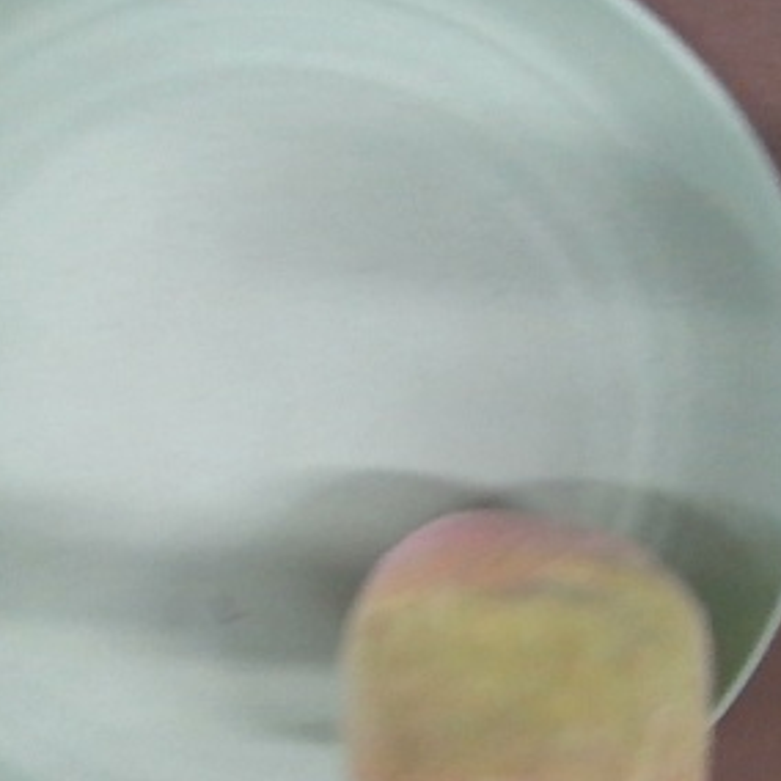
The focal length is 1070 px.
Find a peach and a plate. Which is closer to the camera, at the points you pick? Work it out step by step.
Peach: at (526, 658), depth ≈ 19.1 cm
Plate: at (226, 226), depth ≈ 21.8 cm
Compare the depths: 19.1 < 21.8
Closer to the camera: peach
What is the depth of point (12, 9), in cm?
19.4
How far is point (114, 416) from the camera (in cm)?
23.3
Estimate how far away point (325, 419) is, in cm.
23.3
